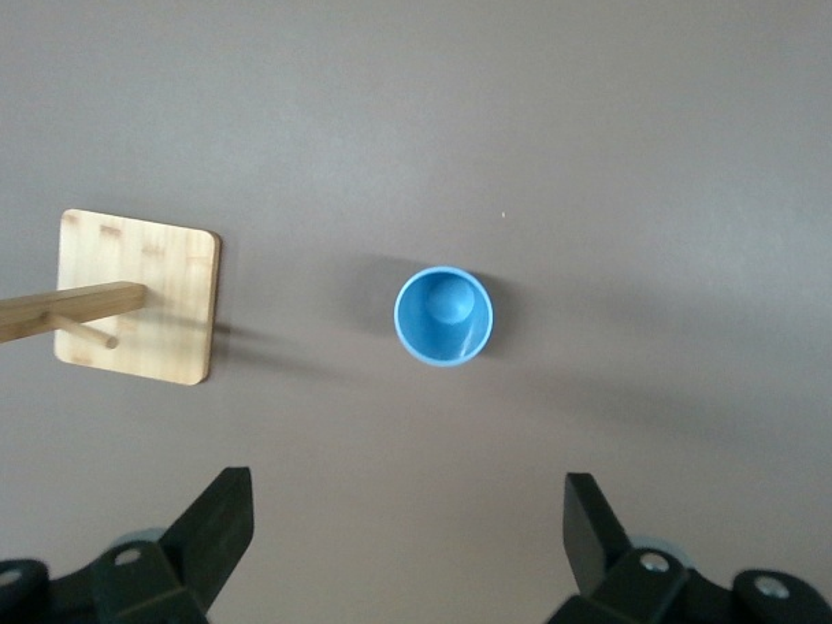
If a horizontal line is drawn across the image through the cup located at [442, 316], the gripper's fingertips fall below it.
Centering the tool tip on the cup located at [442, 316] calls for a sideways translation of 1.0cm right.
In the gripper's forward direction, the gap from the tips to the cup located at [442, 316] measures 36.3cm.
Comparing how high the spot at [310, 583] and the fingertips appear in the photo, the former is lower.
